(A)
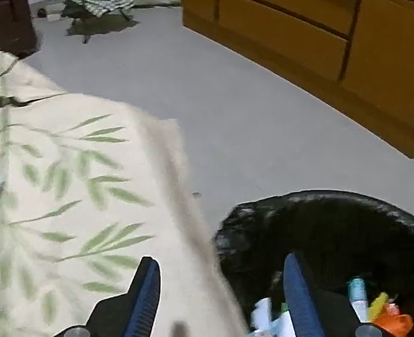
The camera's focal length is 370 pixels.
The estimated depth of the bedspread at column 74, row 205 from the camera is 19.0 cm.
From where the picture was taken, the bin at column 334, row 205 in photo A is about 34.3 cm away.
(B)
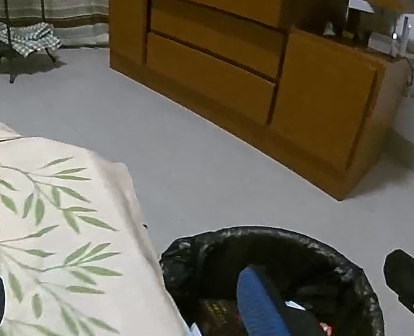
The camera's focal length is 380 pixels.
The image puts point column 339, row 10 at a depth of 131.3 cm.
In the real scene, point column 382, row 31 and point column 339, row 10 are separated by 18.7 cm, point to point.
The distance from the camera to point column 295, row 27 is 117.8 cm.
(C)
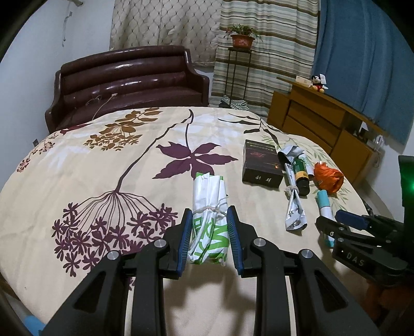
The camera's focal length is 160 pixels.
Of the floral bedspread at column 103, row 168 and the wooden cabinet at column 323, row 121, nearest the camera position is the floral bedspread.
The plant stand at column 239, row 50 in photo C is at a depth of 146.9 cm.
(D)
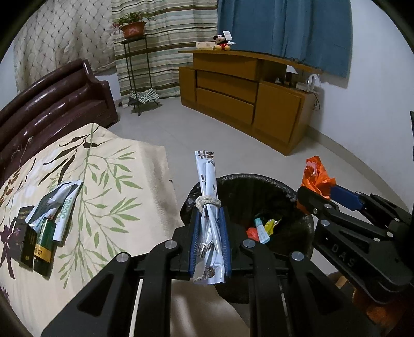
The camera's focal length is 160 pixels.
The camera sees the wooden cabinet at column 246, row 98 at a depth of 109.4 cm.
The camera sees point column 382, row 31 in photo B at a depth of 130.7 cm.
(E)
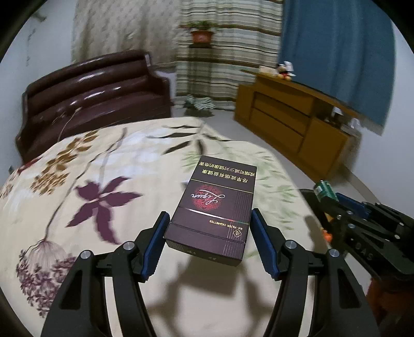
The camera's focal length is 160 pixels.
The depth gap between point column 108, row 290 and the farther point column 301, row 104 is 90.9 cm.
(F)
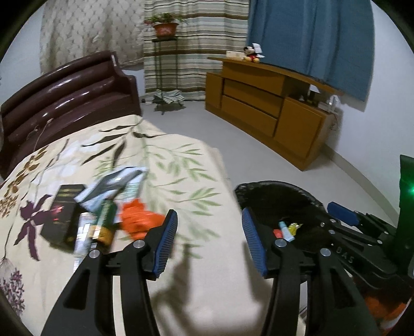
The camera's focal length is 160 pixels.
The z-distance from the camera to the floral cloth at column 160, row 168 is 22.0 cm.
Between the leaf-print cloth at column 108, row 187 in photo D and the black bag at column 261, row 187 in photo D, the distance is 27.8 cm.
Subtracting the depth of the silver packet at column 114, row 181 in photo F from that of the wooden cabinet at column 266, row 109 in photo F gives 97.3 cm.
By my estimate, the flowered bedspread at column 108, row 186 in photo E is 21.8 cm from the camera.
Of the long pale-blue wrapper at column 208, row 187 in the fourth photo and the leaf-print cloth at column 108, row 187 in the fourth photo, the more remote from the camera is the leaf-print cloth.
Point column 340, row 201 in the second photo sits 128.9 cm from the camera.
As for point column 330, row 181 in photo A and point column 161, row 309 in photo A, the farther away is point column 330, row 181 in photo A.
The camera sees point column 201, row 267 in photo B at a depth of 39.6 cm.
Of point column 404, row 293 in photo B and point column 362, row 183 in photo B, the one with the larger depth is point column 362, row 183 in photo B.
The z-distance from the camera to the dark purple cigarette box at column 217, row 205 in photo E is 11.5 cm.
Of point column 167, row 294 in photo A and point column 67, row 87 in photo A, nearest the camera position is point column 167, row 294 in photo A.
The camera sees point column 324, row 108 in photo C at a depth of 102.6 cm.
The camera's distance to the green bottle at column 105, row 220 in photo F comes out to 13.6 cm.
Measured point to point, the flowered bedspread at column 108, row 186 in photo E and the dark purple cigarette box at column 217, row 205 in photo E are 19.7 cm apart.
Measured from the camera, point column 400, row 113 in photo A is 106.5 cm away.
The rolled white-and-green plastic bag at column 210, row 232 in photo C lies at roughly 10.3 cm from the camera.
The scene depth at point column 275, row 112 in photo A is 129.2 cm.
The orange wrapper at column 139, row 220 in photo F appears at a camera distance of 12.0 cm.
